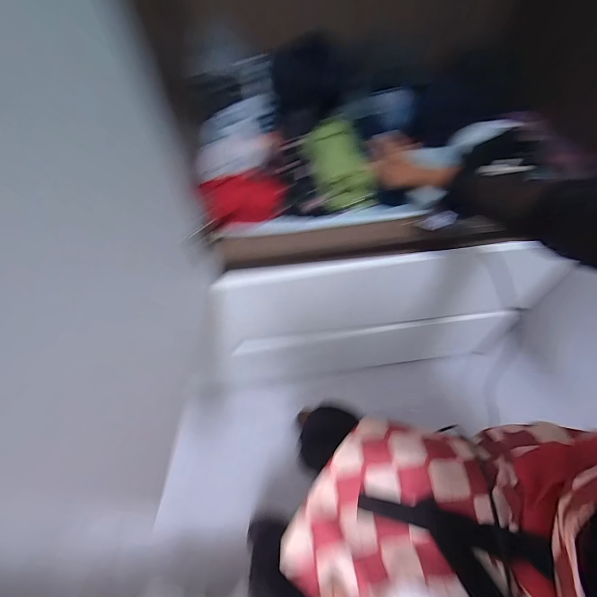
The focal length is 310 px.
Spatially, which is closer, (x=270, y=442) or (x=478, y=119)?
(x=478, y=119)

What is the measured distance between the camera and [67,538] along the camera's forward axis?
662 mm

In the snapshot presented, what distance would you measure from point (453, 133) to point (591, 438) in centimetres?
59.9

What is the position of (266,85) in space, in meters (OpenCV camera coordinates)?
(-0.074, -0.499, 0.723)

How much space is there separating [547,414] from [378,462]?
673mm

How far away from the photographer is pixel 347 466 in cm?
42.2

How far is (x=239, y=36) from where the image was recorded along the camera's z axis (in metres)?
0.64

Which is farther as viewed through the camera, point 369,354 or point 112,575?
point 369,354

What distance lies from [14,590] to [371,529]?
0.69 meters

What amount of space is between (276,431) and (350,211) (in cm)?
71.3

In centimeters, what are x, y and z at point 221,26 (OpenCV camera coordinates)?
(-15.8, -55.5, 63.1)

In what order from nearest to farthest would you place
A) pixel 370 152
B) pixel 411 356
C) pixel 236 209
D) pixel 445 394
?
1. pixel 236 209
2. pixel 370 152
3. pixel 445 394
4. pixel 411 356

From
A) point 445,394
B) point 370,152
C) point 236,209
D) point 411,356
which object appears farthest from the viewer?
point 411,356

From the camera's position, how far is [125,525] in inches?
29.09

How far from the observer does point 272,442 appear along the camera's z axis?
957mm

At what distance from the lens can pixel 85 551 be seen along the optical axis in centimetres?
66.5

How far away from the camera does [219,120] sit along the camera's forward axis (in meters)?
0.64

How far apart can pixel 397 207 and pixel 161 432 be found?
2.746 ft

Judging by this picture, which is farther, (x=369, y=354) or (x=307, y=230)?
(x=369, y=354)

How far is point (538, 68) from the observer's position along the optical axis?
2.198 feet

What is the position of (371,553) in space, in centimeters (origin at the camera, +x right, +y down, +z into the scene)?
(8.9, 31.0, 37.6)

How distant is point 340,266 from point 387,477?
0.35m

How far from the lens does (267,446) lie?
95.1 cm
